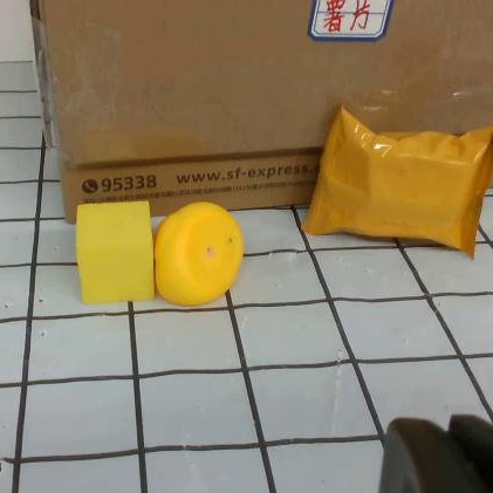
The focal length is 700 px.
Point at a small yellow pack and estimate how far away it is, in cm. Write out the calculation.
Position in the image: (401, 184)
Edge pixels: (393, 237), (407, 133)
Span in pixels = √((407 - 393)² + (237 - 133)²) = 105 px
Physical span ≈ 5.3 cm
Distance from the camera = focal length × physical span / span in pixels = 700 × 5.3 / 105 = 35.3 cm
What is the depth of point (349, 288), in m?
0.354
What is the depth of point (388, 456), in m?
0.111
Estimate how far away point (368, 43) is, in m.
0.338
